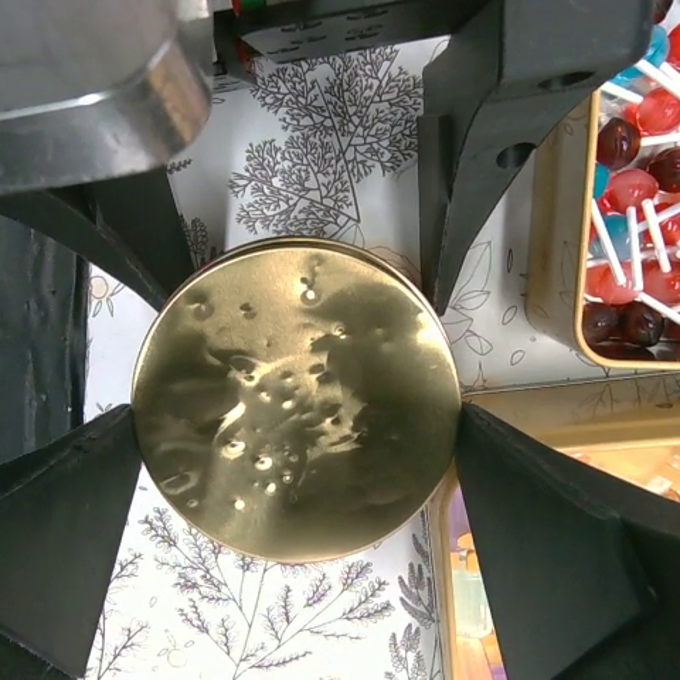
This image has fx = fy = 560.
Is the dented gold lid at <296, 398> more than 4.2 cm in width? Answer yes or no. Yes.
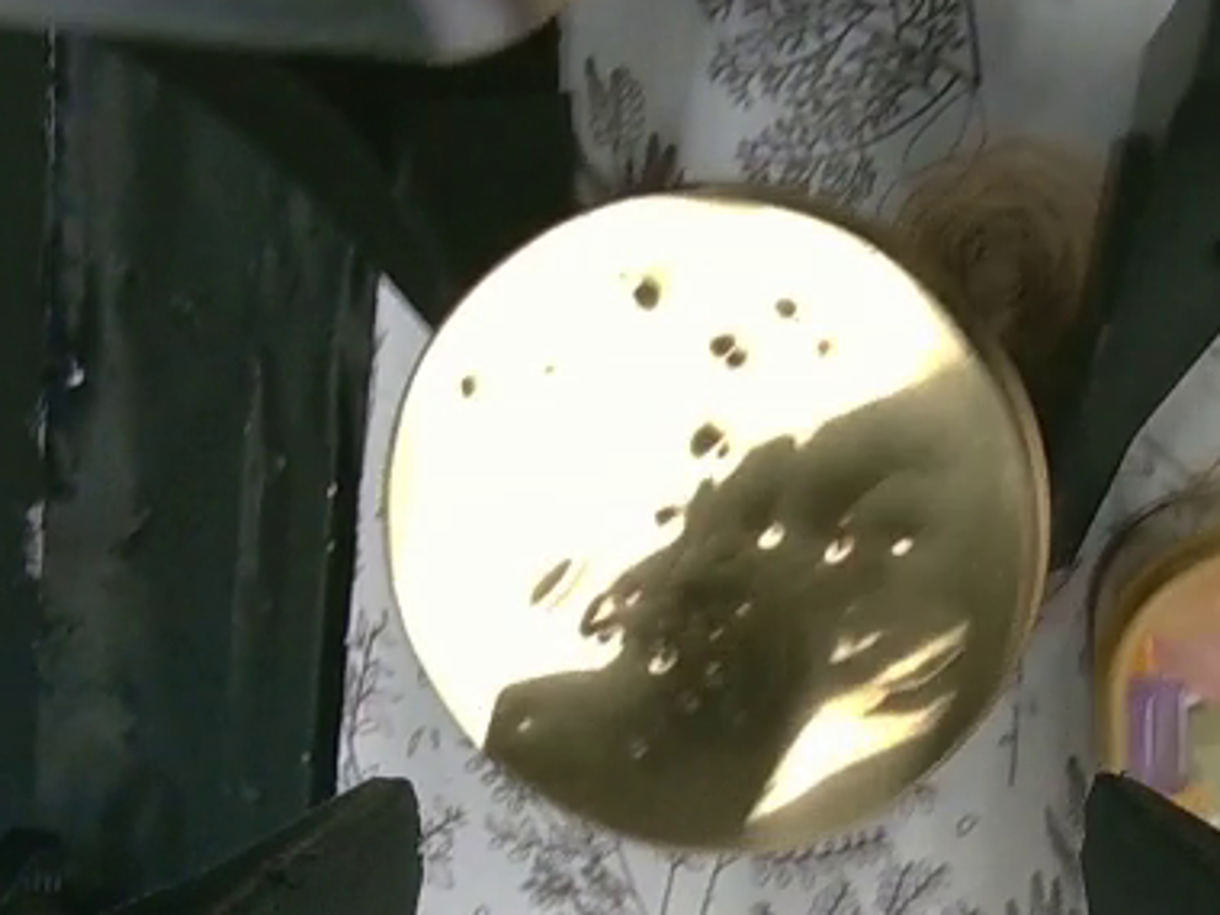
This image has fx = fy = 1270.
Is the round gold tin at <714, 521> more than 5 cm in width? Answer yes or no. Yes.
